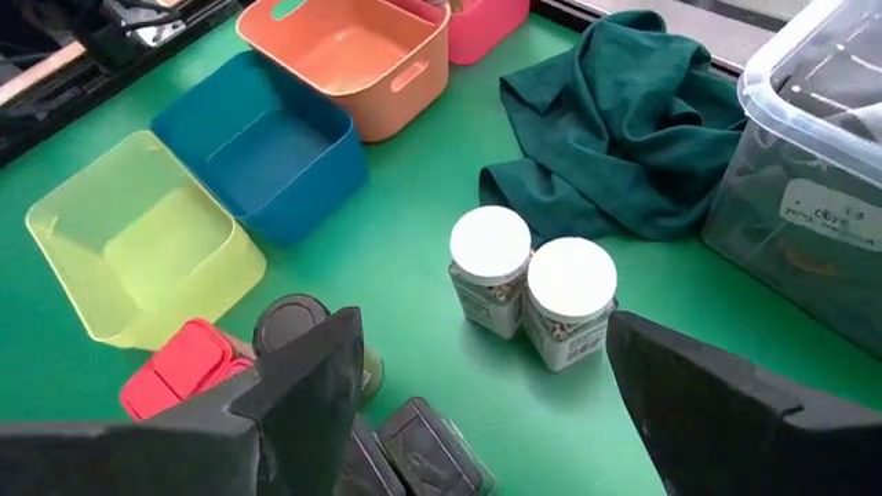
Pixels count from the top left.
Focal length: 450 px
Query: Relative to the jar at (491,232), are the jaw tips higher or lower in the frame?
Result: lower
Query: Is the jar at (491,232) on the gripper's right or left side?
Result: right
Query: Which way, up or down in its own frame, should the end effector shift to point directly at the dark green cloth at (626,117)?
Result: up
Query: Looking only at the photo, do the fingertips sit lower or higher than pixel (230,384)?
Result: higher
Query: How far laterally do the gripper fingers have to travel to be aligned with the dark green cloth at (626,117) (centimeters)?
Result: right 12.4 centimeters
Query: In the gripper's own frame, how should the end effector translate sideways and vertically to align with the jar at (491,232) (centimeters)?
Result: right 1.6 centimeters and down 2.3 centimeters
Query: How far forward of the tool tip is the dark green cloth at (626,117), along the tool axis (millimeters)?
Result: 249 millimeters
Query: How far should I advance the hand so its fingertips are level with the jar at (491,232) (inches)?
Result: 5.7 inches
